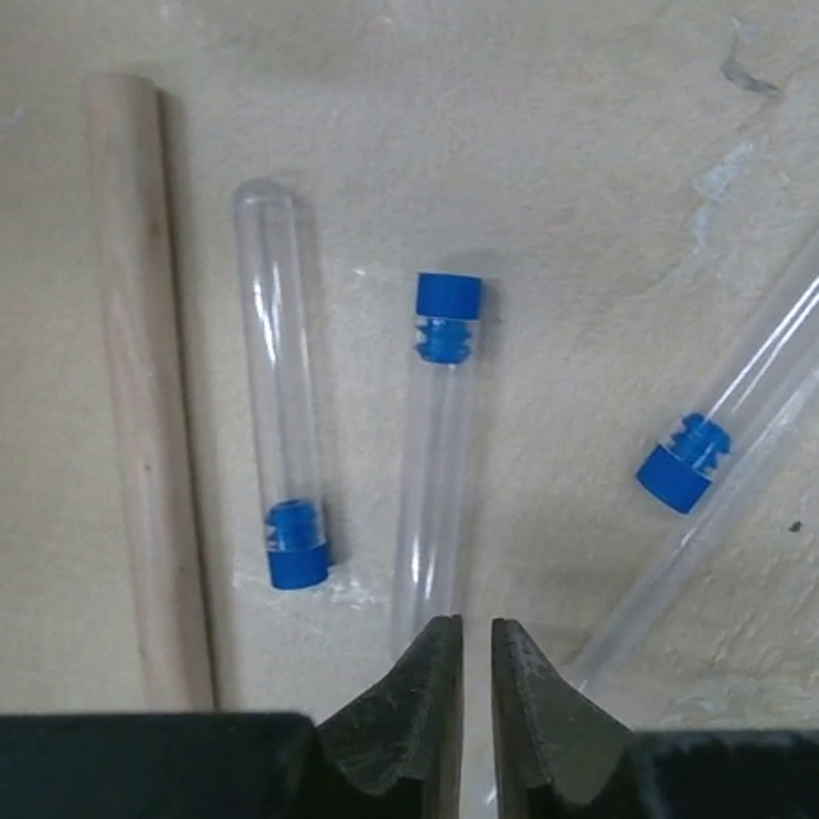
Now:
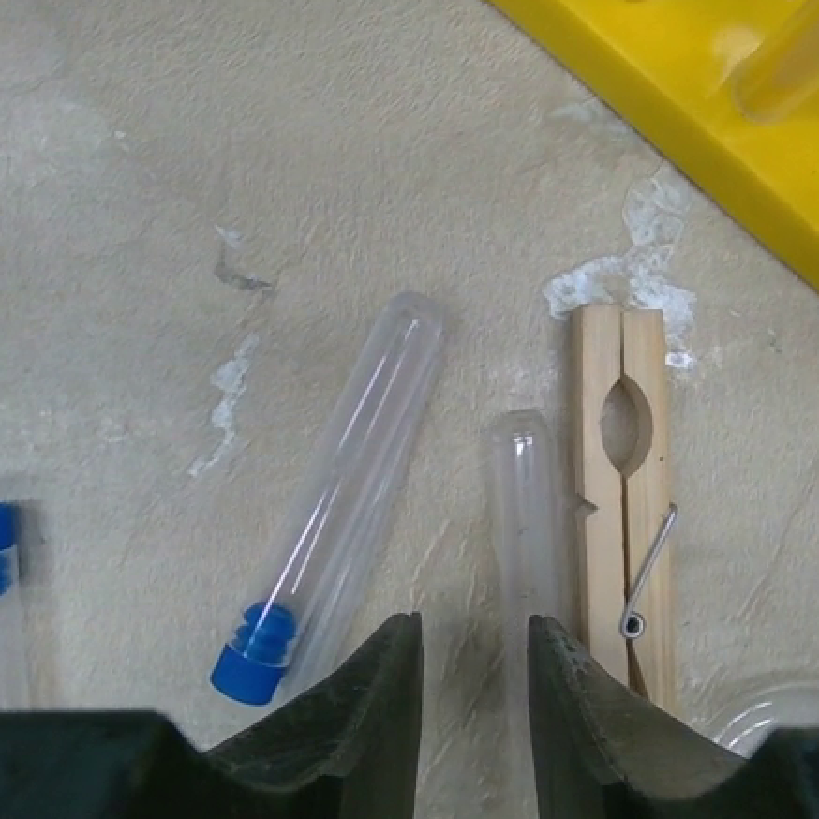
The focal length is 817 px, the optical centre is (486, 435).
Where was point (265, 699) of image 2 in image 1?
[686, 508]
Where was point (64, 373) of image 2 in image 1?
[549, 157]
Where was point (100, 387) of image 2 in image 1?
[581, 175]
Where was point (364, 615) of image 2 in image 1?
[797, 449]
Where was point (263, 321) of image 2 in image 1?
[762, 127]
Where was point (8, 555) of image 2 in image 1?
[472, 327]
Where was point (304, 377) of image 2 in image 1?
[792, 194]
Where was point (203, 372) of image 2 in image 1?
[687, 174]
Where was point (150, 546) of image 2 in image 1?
[599, 344]
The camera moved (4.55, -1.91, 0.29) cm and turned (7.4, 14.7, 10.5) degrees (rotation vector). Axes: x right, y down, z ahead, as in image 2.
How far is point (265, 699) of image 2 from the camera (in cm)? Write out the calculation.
Match in image 1: (686, 508)
Lens distortion: small
With the camera's turn undone = (686, 508) rotated by (-7.4, -14.7, -10.5) degrees = (494, 594)
Disparity in x = 494 - 265 = 229 px
Pixels from centre = 494 - 486 = 8 px
Depth = (focal length * move right - pixels from centre * move ahead) / disparity = (817 * 4.55 - 8 * 0.29) / 229 = (3717.35 - 2.32) / 229 = 3715.03 / 229 = 16.2 cm
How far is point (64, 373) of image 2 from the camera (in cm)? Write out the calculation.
Match in image 1: (549, 157)
Lens distortion: small
With the camera's turn undone = (549, 157) rotated by (-7.4, -14.7, -10.5) degrees = (298, 278)
Disparity in x = 298 - 64 = 234 px
Pixels from centre = 298 - 486 = -188 px
Depth = (focal length * move right - pixels from centre * move ahead) / disparity = (817 * 4.55 - (-188) * 0.29) / 234 = (3717.35 - (-54.52)) / 234 = 3771.87 / 234 = 16.1 cm
